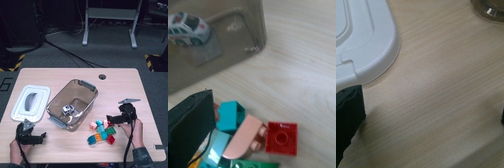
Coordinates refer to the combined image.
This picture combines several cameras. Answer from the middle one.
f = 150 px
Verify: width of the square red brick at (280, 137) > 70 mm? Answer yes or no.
No
